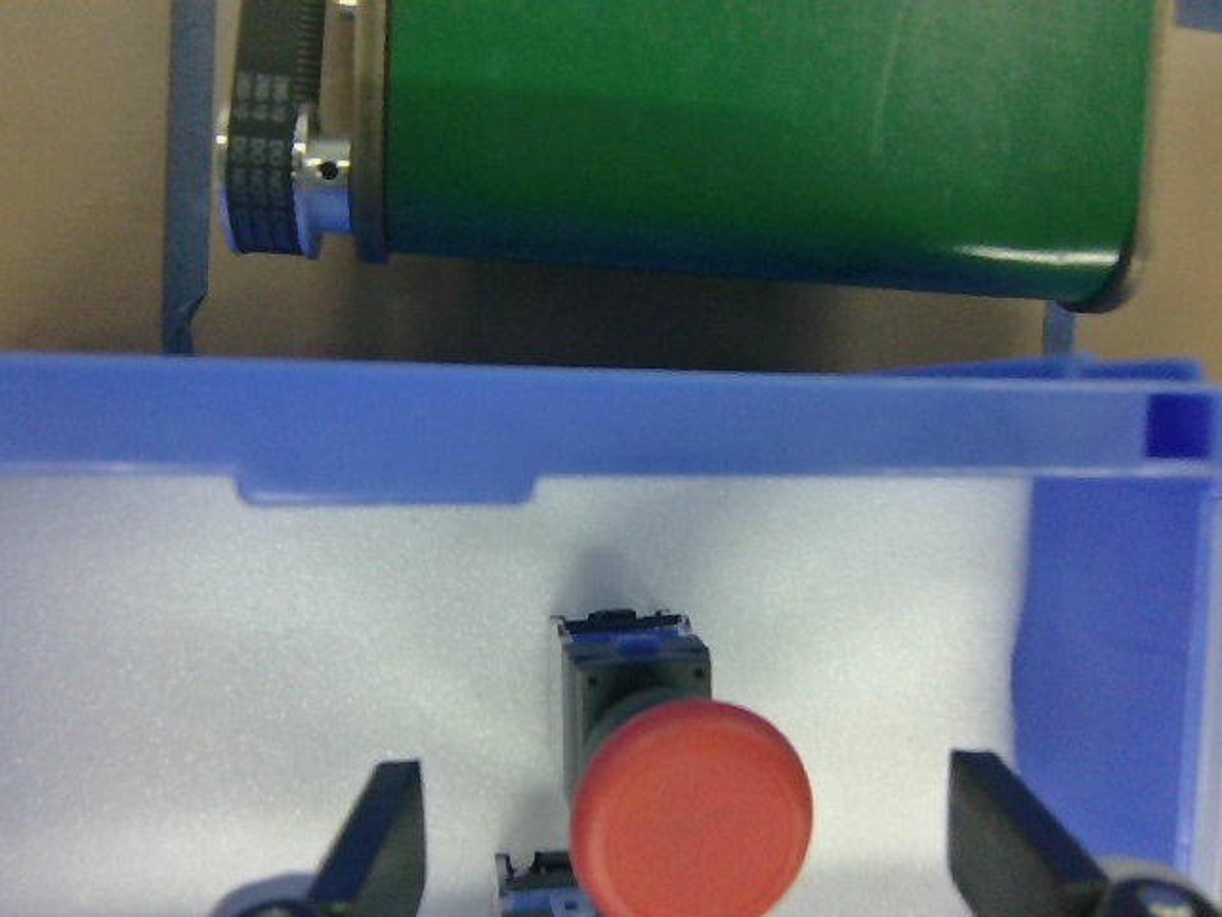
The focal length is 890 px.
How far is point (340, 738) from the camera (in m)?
0.218
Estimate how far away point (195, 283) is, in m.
0.215
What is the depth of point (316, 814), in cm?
21.8
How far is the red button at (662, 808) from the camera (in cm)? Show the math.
Actual span ≈ 4.6 cm
Opposite edges: (573, 808), (812, 808)
Apparent span = 812 - 573 = 239 px
Distance from the camera = focal length · actual span / apparent span = 890 · 4.6 / 239 = 17.1 cm
